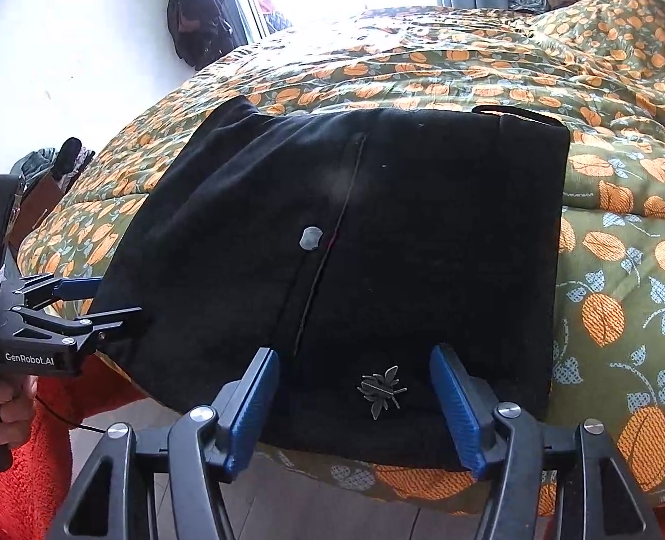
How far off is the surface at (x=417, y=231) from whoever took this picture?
13 cm
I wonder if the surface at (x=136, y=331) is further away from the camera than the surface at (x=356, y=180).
yes
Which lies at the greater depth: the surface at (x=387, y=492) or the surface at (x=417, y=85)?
the surface at (x=417, y=85)
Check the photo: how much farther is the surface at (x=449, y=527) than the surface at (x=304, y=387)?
25 cm
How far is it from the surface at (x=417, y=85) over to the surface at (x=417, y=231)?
36 cm
